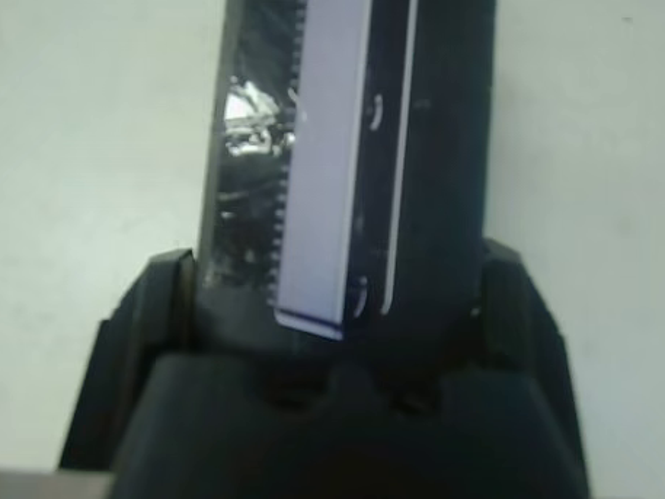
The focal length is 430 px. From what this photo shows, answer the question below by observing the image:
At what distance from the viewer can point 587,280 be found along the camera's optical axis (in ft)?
0.386

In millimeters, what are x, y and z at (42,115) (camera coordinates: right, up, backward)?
(-91, 42, -135)

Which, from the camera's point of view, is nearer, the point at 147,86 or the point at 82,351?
the point at 82,351

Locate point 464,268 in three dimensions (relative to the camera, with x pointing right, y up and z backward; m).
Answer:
(0.025, -0.004, -0.083)

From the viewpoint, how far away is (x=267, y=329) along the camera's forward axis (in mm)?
79

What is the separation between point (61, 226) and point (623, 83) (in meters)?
0.176

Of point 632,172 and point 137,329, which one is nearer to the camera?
point 137,329

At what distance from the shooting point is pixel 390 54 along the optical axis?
0.086 metres

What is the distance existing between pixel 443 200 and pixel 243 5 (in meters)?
0.060

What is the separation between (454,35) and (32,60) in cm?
13.5

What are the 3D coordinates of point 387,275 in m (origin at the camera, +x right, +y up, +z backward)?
(0.010, -0.005, -0.080)

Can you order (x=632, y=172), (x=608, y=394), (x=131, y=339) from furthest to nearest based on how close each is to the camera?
(x=632, y=172), (x=608, y=394), (x=131, y=339)

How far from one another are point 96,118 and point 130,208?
34 millimetres

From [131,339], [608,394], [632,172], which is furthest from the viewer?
[632,172]

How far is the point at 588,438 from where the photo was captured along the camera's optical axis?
10.3cm

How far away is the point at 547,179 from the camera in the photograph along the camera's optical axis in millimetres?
129

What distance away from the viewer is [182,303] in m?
0.084

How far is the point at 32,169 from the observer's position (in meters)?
0.128

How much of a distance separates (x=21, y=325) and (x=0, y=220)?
3.3 cm

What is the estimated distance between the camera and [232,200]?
88 millimetres

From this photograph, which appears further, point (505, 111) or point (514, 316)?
point (505, 111)

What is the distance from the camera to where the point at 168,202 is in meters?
0.125

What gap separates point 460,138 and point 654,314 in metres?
0.076
